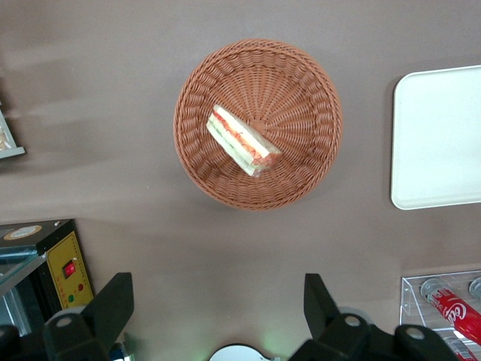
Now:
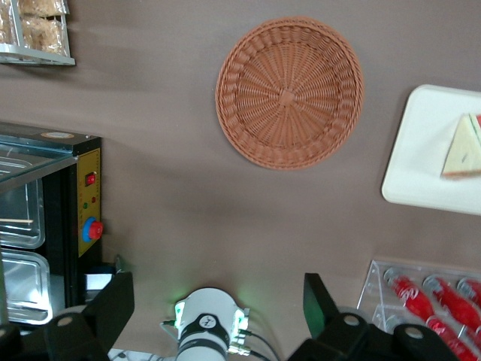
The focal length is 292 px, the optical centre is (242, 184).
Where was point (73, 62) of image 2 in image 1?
[22, 151]
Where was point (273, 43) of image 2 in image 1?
[224, 74]
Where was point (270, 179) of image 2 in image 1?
[263, 218]
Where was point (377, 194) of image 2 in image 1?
[388, 204]
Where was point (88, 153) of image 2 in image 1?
[59, 243]
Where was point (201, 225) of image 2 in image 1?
[203, 282]
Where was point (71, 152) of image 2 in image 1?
[35, 252]
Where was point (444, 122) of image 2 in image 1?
[443, 107]
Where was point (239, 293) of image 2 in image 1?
[264, 343]
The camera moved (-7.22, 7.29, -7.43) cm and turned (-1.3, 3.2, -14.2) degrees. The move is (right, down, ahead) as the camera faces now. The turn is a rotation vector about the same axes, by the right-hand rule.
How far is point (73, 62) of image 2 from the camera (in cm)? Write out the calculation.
Match in image 1: (22, 151)
Lens distortion: small
Corrected for the turn = (22, 151) rotated by (1.3, -3.2, 14.2) degrees = (11, 85)
Disparity in x = 11 − 73 = -62 px
Pixels from centre = 11 − 242 = -231 px
Depth = (focal length × move right − pixels from centre × move ahead) / disparity = (292 × (-7.22) − (-231) × (-7.43)) / (-62) = (-2108.24 − 1716.33) / (-62) = -3824.57 / (-62) = 61.7 cm
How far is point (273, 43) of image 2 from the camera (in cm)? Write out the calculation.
Match in image 1: (224, 74)
Lens distortion: small
Corrected for the turn = (224, 74) rotated by (1.3, -3.2, 14.2) degrees = (236, 63)
Disparity in x = 236 − 273 = -37 px
Pixels from centre = 236 − 242 = -6 px
Depth = (focal length × move right − pixels from centre × move ahead) / disparity = (292 × (-7.22) − (-6) × (-7.43)) / (-37) = (-2108.24 − 44.58) / (-37) = -2152.82 / (-37) = 58.2 cm
